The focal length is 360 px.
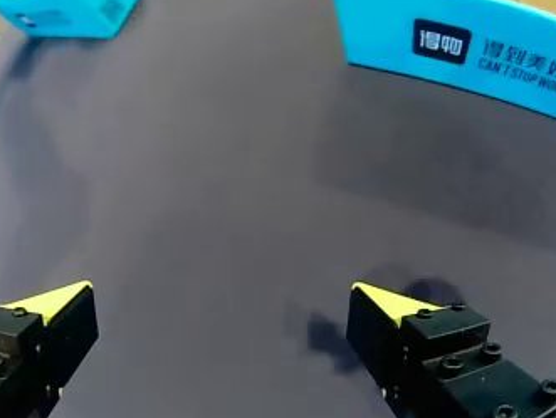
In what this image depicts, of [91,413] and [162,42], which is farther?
[162,42]

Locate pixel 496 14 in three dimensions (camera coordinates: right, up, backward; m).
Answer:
(0.187, 0.146, -0.216)

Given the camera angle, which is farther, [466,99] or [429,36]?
[466,99]

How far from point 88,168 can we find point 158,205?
0.147 metres

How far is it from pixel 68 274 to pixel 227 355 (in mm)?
256

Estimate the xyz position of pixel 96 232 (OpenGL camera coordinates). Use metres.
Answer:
(-0.238, -0.037, -0.425)

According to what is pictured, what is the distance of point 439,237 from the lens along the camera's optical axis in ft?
1.045

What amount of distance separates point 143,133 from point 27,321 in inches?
16.37

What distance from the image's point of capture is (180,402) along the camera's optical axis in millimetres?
345

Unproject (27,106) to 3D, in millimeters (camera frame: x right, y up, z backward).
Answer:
(-490, 191, -547)

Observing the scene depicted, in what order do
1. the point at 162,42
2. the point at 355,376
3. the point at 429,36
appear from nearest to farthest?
the point at 429,36 → the point at 355,376 → the point at 162,42

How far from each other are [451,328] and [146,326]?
37.0 centimetres

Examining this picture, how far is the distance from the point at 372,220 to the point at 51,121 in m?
0.536

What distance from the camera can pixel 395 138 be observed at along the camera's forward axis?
13.80 inches

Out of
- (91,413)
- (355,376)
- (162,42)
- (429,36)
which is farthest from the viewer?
(162,42)

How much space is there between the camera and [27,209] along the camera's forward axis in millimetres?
479

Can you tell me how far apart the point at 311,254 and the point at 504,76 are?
267 mm

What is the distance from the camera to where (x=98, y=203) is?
0.436 meters

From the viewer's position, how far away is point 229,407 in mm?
332

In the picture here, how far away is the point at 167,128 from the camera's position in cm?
43.0

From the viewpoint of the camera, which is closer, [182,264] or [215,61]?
[182,264]

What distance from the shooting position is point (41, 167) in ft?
1.604

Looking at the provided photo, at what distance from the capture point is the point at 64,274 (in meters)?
0.426
